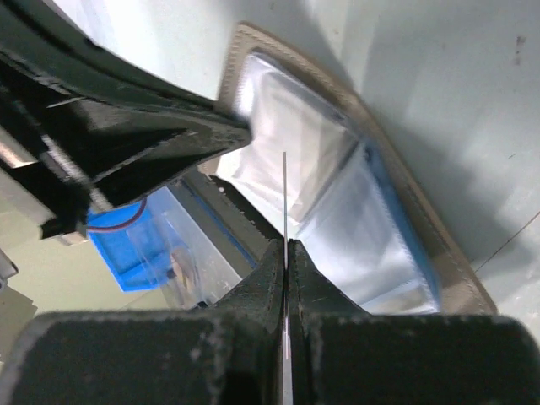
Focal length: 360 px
Distance between the surface at column 366, row 154 and the surface at column 153, row 126 please
(1) 0.099 metres
(2) 0.146 metres
Answer: 1
The surface at column 366, row 154 or the surface at column 153, row 126: which one is farther away from the camera?
(1) the surface at column 366, row 154
(2) the surface at column 153, row 126
Answer: 2
Compute the norm of the vector from the surface at column 213, row 245 to the surface at column 349, row 183.
(1) 0.187 metres
(2) 0.308 metres
Answer: 2
0.06 metres: is the surface at column 402, row 141 farther than that from the camera?
(1) Yes
(2) No
Answer: 1
What distance separates the surface at column 213, row 245 from the camera?
(1) 0.719 metres
(2) 1.176 metres
(3) 0.440 metres
Answer: 3
How far back from the surface at column 537, row 33 is the surface at column 460, row 307 along the optical axis?
(1) 0.063 metres
(2) 0.103 metres
(3) 0.024 metres
(4) 0.039 metres
Answer: 1
Along the viewing direction, how far away is the surface at column 349, row 183?
(1) 0.327 metres
(2) 0.688 metres
(3) 0.156 metres
Answer: 3
